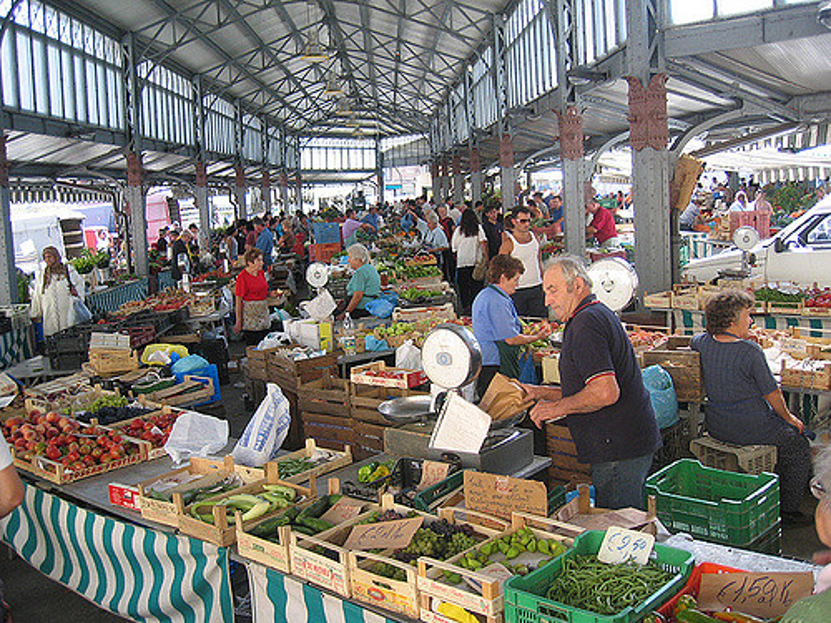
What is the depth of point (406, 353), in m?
6.367
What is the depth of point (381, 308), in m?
8.516
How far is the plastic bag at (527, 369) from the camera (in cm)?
625.8
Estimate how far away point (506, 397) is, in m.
3.457
